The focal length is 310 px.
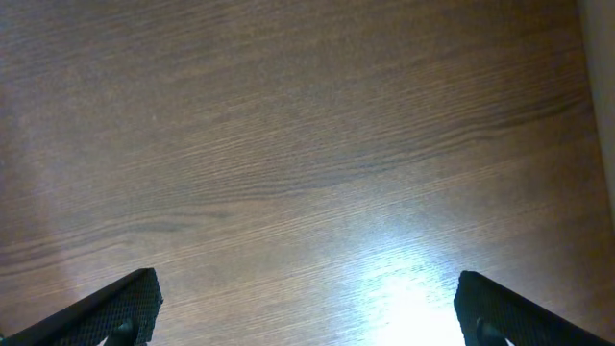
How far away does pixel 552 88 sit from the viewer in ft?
0.984

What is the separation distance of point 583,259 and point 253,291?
339mm

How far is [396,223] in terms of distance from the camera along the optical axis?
305 millimetres

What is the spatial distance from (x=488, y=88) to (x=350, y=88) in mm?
134

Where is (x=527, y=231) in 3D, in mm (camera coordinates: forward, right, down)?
(312, 224, 60)

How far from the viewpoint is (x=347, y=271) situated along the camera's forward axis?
0.308 meters

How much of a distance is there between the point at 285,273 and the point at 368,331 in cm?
10.4

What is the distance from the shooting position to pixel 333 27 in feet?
0.938

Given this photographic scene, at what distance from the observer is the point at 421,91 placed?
294mm

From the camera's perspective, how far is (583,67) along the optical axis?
29.9cm

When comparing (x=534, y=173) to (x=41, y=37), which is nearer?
(x=41, y=37)

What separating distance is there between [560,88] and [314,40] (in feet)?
0.799

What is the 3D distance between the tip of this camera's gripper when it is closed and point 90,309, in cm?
5.4

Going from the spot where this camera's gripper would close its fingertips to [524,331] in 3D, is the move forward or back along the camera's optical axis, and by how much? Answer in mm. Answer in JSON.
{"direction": "back", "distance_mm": 29}

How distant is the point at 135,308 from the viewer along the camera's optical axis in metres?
0.083

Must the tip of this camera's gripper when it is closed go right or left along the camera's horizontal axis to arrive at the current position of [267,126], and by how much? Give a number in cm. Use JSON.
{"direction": "left", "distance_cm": 3.4}

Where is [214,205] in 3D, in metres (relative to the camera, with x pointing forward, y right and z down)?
(0.297, -0.086, 0.032)

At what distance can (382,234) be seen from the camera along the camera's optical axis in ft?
1.002

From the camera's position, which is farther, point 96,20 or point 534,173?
point 534,173

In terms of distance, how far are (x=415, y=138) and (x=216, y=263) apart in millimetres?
227

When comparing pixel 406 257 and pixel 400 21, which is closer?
pixel 400 21

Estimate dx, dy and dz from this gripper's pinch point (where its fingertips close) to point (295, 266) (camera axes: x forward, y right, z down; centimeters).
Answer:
(21.0, -0.9, 5.8)

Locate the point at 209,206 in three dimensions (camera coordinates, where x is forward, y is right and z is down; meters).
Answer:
(0.297, -0.090, 0.033)

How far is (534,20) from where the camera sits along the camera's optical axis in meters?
0.293

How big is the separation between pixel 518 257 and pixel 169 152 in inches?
14.16
